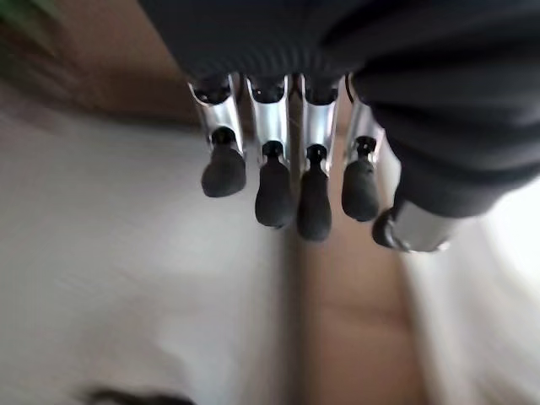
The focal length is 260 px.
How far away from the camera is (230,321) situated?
0.55 m

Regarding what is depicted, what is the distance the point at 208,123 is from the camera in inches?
4.85

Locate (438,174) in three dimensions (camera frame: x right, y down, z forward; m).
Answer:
(0.043, -0.012, 0.070)

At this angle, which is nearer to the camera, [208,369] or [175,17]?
[175,17]

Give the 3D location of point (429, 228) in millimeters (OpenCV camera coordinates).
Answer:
(52, 4, 90)

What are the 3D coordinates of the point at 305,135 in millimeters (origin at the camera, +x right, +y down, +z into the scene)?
(15, -43, 138)

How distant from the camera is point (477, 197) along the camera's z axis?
0.232ft

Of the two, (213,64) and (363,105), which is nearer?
(213,64)

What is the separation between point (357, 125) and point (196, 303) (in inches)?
20.32

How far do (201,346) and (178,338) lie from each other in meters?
0.05

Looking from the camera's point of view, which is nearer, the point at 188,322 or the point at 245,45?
the point at 245,45

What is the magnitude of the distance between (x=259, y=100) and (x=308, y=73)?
5.7cm

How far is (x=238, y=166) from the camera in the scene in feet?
0.41

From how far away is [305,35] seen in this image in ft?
0.19

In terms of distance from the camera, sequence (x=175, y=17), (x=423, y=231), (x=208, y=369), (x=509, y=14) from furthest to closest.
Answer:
1. (x=208, y=369)
2. (x=423, y=231)
3. (x=175, y=17)
4. (x=509, y=14)

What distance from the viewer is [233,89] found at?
0.12 metres

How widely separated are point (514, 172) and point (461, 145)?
15 mm

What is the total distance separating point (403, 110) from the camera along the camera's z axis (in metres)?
0.07

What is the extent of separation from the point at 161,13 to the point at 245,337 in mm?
570

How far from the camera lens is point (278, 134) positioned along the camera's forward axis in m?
0.13

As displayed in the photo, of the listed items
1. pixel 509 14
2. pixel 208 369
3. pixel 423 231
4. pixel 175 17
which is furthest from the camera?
pixel 208 369

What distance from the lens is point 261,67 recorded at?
0.07 metres
